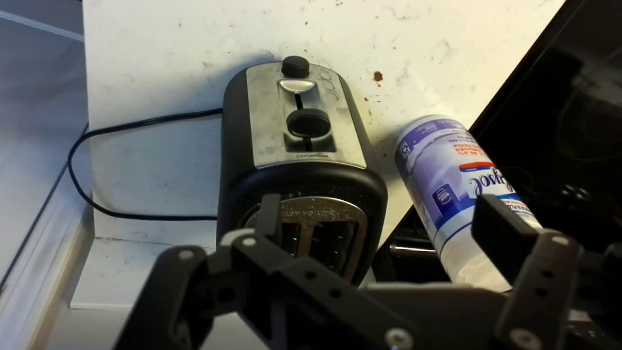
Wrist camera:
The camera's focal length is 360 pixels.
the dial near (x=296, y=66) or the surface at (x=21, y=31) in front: dial near (x=296, y=66)
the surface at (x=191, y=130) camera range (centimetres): 44.4
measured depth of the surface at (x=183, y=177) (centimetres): 49.1
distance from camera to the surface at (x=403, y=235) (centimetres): 66.6
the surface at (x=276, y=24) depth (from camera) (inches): 14.8
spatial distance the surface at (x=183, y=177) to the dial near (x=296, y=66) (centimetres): 23.8
